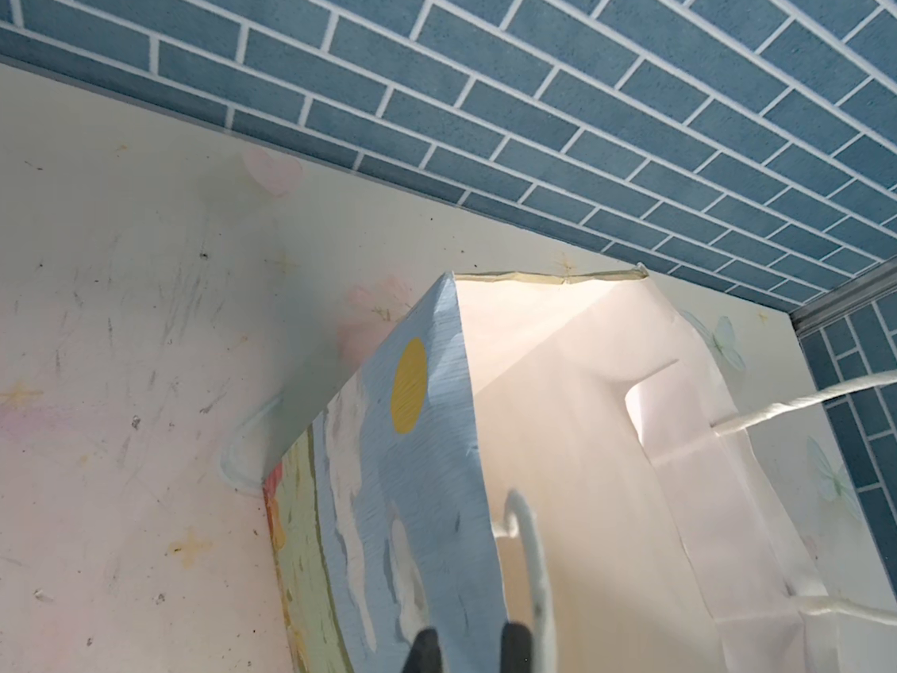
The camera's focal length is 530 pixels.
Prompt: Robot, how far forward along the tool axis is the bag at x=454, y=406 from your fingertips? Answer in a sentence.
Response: In the pointing direction, the distance still to close between the jaws and the bag is 1.1 inches.

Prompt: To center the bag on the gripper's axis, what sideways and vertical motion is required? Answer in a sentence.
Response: Lining up the fingers on the bag means moving them 0.1 inches to the left and 1.1 inches up.

